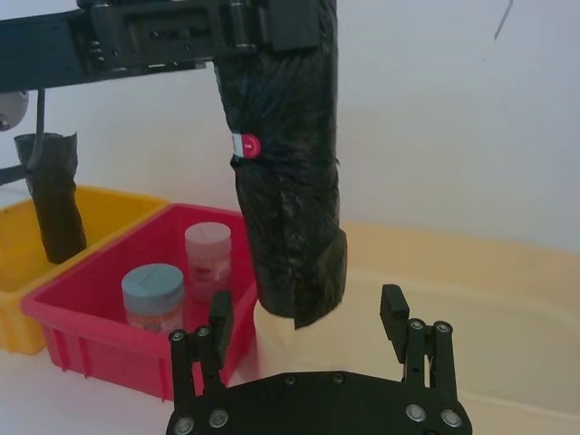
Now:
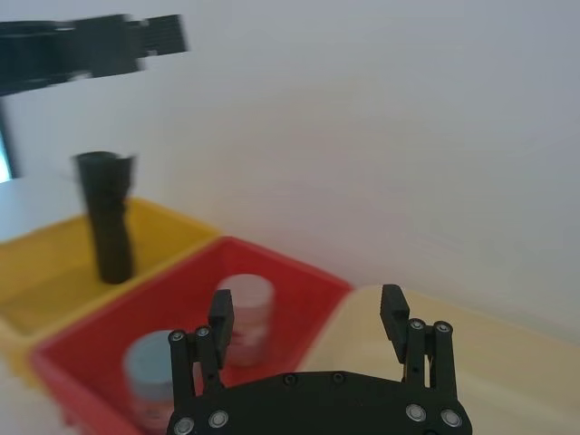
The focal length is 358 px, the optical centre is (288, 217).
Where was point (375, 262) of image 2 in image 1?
[343, 210]
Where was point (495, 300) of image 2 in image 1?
[438, 223]
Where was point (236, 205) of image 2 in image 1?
[217, 179]
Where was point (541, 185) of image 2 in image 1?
[460, 127]
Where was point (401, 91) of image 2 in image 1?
[352, 64]
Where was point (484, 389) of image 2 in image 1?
[440, 287]
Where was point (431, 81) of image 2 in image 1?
[374, 55]
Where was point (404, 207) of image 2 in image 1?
[363, 159]
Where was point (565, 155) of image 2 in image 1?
[472, 103]
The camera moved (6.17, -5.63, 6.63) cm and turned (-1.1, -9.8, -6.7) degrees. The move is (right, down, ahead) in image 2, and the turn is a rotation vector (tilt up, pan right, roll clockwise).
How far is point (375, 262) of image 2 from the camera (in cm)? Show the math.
In image 1: (343, 210)
Lens distortion: small
Corrected for the turn = (343, 210) rotated by (1.1, 9.8, 6.7) degrees = (409, 213)
Shift in y = 213 - 262 = -49 px
Pixels from centre = 213 - 217 = -4 px
Depth = (focal length * move down - pixels from centre * move ahead) / shift = (358 * (-5.63) - (-4) * 6.63) / (-49) = (-2015.54 - (-26.52)) / (-49) = -1989.02 / (-49) = 40.6 cm
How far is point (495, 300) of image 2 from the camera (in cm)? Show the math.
In image 1: (438, 223)
Lens distortion: small
Corrected for the turn = (438, 223) rotated by (1.1, 9.8, 6.7) degrees = (515, 239)
Shift in y = 239 - 300 = -61 px
Pixels from centre = 239 - 217 = 22 px
Depth = (focal length * move down - pixels from centre * move ahead) / shift = (358 * (-5.63) - 22 * 6.63) / (-61) = (-2015.54 - 145.86) / (-61) = -2161.4 / (-61) = 35.4 cm
